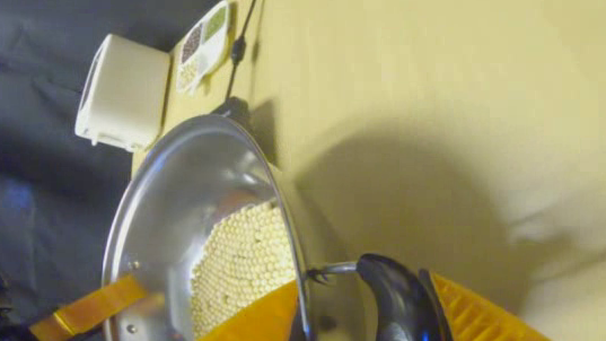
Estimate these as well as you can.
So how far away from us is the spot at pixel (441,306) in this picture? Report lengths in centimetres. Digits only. 11.4
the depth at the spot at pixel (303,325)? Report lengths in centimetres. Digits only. 11.5
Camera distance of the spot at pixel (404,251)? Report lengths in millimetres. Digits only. 285
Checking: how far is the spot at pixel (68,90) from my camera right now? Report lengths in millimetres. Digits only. 831
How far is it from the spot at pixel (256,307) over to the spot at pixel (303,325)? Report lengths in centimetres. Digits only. 2.1
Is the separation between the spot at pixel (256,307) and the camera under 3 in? No.
